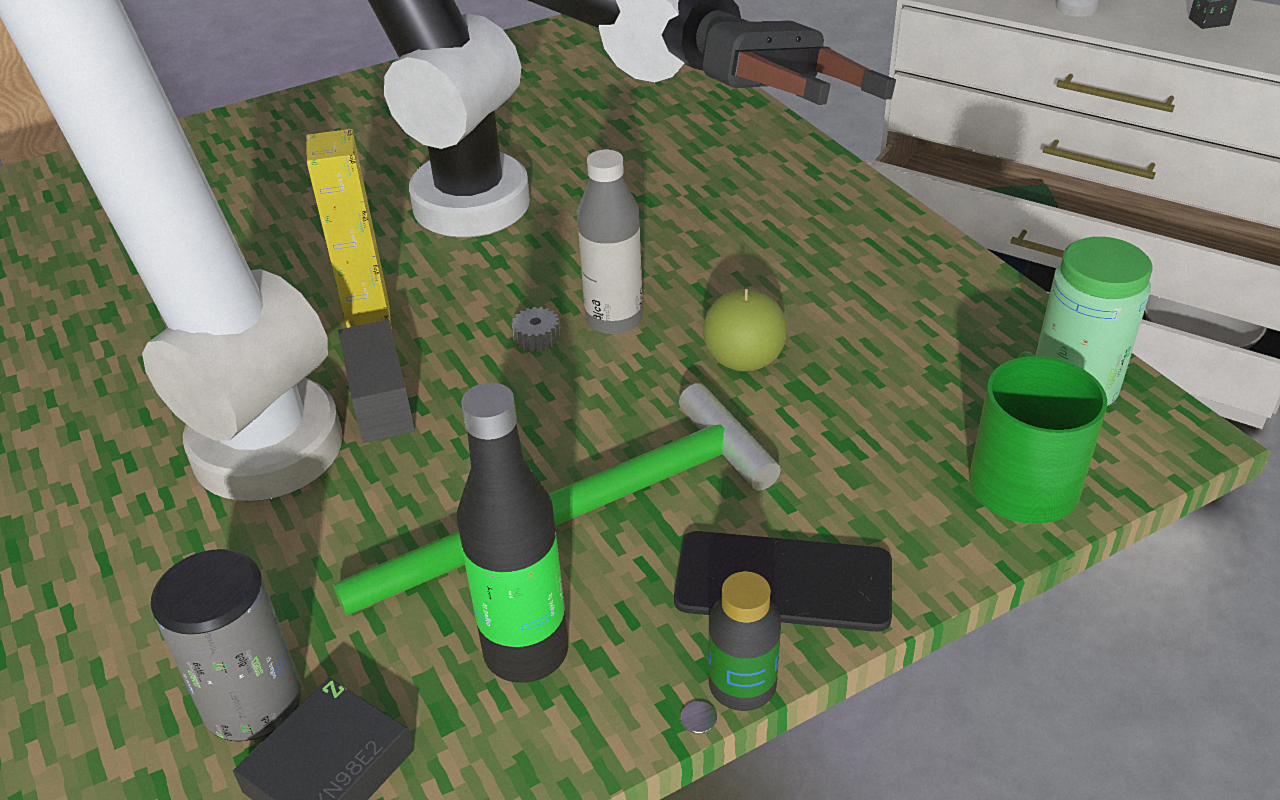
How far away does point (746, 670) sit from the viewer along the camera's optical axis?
0.786 metres

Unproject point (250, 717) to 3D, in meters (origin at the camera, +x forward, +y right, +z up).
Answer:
(0.792, -0.250, -0.204)

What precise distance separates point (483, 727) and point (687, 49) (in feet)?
2.076

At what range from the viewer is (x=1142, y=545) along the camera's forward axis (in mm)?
1772

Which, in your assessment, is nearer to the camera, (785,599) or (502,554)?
(502,554)

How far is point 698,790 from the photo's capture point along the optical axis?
4.937ft

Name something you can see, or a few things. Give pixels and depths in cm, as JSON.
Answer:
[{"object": "coin", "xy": [698, 717], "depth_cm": 81.1}, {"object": "can", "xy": [227, 643], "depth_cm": 74.4}]

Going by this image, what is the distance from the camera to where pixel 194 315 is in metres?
0.889

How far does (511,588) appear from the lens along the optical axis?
0.772 metres

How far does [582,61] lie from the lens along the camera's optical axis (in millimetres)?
1518

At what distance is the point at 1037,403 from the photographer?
3.137ft

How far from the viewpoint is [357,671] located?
85.0 cm

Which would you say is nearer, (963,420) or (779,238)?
(963,420)

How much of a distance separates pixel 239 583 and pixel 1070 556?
0.581m

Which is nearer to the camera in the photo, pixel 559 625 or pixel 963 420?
pixel 559 625

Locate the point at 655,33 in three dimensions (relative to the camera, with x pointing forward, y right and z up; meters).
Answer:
(1.135, 0.014, 0.337)

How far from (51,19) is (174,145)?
10.9 cm

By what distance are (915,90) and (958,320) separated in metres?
0.941
